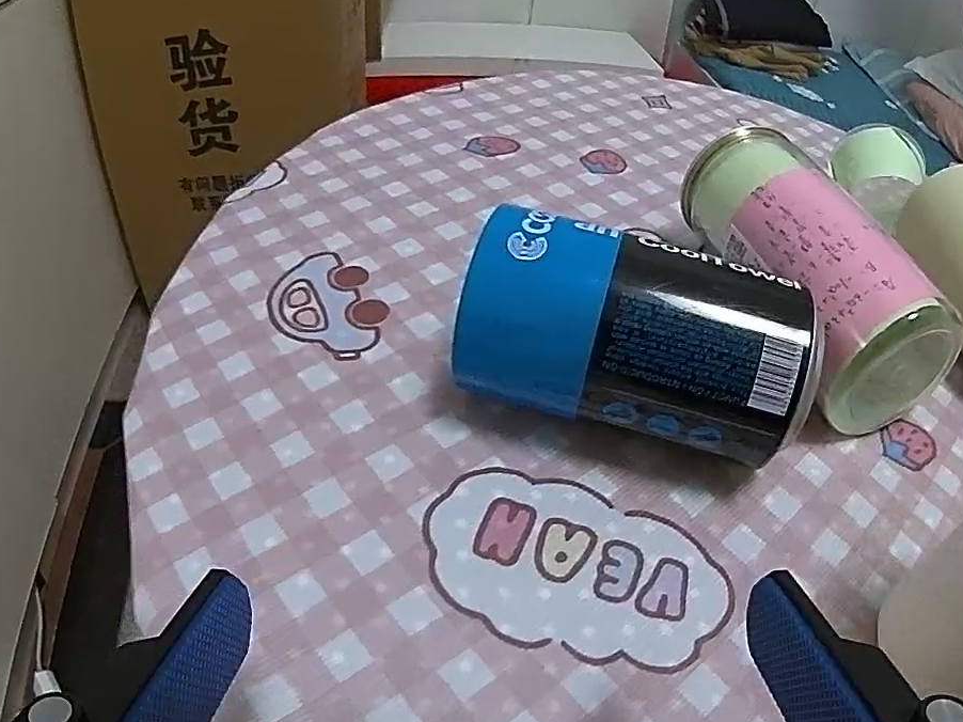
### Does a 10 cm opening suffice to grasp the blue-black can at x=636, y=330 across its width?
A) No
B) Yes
B

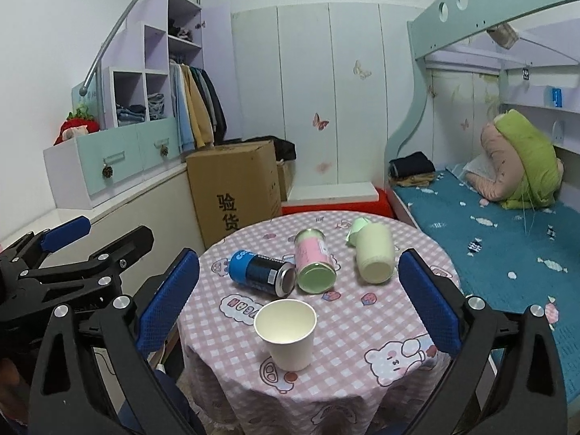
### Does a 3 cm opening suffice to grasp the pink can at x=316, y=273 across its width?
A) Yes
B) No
B

